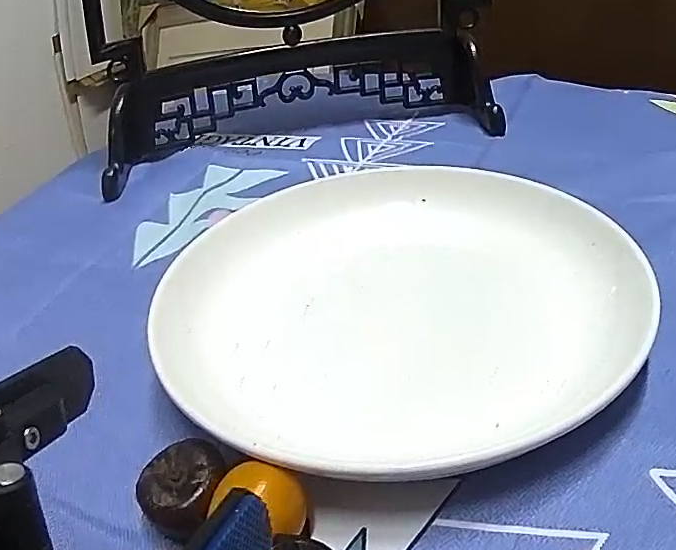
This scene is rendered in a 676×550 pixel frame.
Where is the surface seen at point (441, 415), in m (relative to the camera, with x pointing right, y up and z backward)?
(0.043, -0.060, -0.254)

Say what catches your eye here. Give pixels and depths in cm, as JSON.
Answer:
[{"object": "plate", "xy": [406, 329], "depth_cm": 31.1}]

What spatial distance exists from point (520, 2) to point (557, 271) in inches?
40.48

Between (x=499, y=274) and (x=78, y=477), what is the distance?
0.249 m

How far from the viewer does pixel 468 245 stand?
1.212 ft

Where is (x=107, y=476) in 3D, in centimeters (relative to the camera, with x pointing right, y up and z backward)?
(-11.1, -8.7, -26.0)

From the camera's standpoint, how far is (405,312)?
32.2 centimetres

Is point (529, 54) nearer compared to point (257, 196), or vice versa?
point (257, 196)

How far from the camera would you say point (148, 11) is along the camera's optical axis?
1500 millimetres

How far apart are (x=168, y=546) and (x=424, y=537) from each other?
10.3 cm

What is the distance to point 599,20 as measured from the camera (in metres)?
1.093

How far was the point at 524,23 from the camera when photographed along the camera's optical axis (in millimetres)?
1167

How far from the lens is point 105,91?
1563 mm

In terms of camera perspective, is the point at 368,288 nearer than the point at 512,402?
No

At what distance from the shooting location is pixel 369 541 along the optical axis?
214mm

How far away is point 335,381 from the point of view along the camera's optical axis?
11.17 inches

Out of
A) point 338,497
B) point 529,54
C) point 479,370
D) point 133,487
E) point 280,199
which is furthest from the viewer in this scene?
point 529,54

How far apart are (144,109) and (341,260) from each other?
336 millimetres
